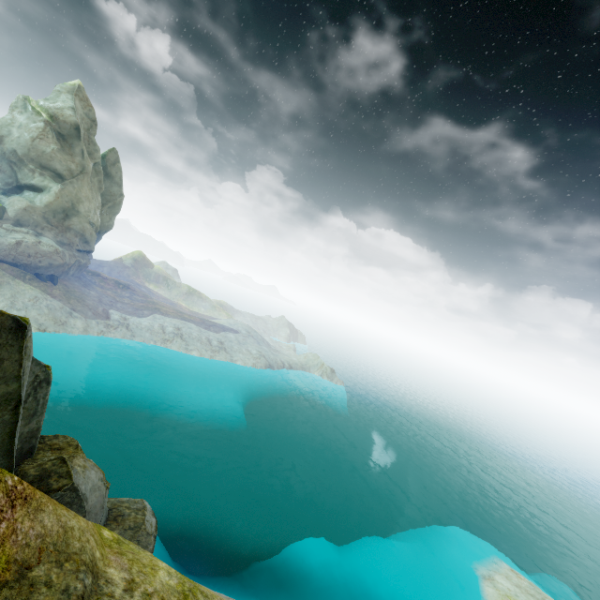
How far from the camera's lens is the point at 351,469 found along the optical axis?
4925cm

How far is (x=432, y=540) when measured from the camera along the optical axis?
84.1 feet

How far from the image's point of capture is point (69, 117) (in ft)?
148

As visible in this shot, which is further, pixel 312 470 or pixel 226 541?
pixel 312 470

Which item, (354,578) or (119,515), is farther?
(354,578)

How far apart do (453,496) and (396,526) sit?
21.8m

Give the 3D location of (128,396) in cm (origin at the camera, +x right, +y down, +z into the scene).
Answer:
(-1928, 1083, 3381)

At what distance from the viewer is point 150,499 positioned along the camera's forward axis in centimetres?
3016

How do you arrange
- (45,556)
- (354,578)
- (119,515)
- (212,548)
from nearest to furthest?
(45,556)
(119,515)
(354,578)
(212,548)

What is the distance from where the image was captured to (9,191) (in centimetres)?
4225

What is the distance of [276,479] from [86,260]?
42.9m

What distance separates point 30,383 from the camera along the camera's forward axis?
966 centimetres

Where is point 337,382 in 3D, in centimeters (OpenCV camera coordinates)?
(796, 1739, 6288)

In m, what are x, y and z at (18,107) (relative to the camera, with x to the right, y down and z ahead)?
(-40.59, -27.75, 43.22)

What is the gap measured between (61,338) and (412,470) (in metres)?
62.9

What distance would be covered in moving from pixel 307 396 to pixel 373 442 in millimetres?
19681

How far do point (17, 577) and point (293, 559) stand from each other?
19906mm

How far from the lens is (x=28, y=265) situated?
122 ft

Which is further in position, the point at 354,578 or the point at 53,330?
the point at 53,330

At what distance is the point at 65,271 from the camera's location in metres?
41.3

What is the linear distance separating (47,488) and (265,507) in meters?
31.0

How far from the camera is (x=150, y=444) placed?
33.2 meters

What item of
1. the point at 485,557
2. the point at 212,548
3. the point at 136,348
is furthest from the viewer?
the point at 136,348
